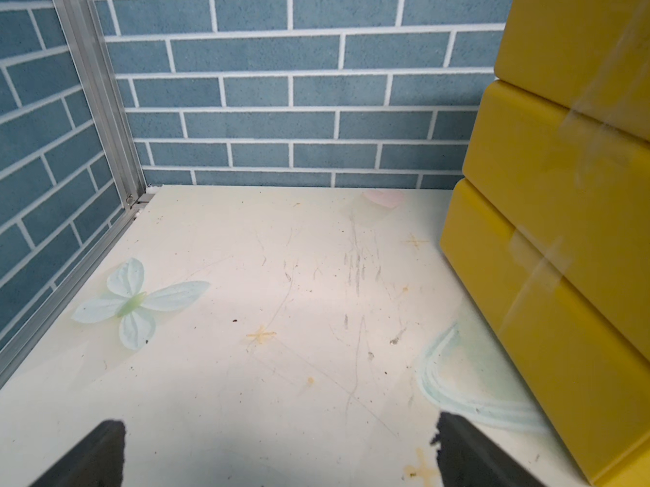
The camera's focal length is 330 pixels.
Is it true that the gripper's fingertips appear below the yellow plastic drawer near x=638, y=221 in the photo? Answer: yes
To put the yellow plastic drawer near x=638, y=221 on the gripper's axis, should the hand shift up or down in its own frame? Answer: up
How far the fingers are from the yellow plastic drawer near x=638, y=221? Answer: 18.1 centimeters
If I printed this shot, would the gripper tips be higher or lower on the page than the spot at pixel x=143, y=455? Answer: higher
